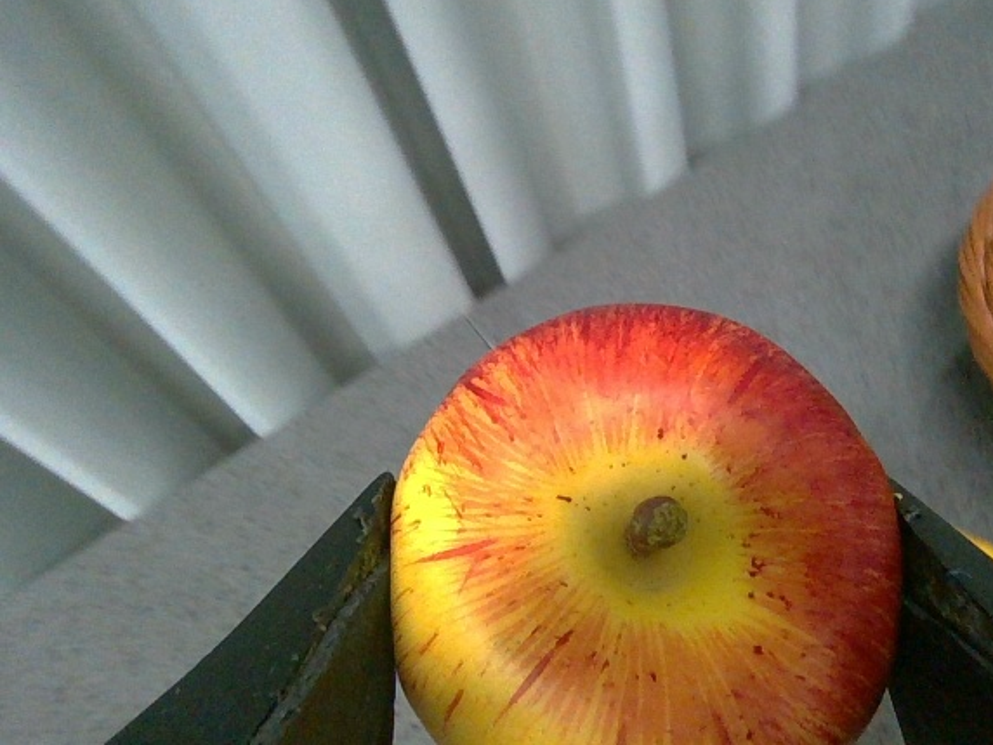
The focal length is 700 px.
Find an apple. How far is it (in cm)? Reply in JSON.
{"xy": [643, 520], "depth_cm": 7.8}
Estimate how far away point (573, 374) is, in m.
0.09
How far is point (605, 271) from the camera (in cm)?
43.0
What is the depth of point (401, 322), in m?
0.44
